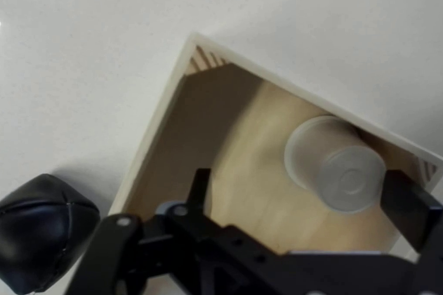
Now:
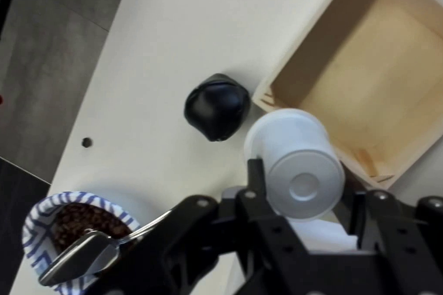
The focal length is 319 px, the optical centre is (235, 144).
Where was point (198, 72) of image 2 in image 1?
[18, 167]
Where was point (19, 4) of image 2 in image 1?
out of view
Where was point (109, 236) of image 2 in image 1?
out of view
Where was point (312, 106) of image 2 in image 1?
hidden
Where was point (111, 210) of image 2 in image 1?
out of view
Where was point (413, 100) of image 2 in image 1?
[328, 209]
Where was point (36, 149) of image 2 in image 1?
out of view
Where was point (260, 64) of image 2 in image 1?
[117, 159]
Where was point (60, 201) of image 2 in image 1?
out of view
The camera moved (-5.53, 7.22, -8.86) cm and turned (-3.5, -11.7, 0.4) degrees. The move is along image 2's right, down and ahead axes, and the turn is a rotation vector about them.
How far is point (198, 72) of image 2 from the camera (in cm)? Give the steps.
Match in image 1: (18, 167)
Lens distortion: small
Without the rotation = (18, 167) rotated by (3.5, 11.7, -0.4) degrees = (103, 147)
Disparity in x = 103 - 198 = -95 px
Pixels from centre = 103 - 235 = -132 px
Depth = (focal length * move right - pixels from centre * move ahead) / disparity = (319 * (-5.53) - (-132) * (-8.86)) / (-95) = (-1764.07 - 1169.52) / (-95) = -2933.59 / (-95) = 30.9 cm
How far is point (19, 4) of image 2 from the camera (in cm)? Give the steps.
Match in image 1: out of view, so can't triangulate
Depth by eye ~ 123.4 cm
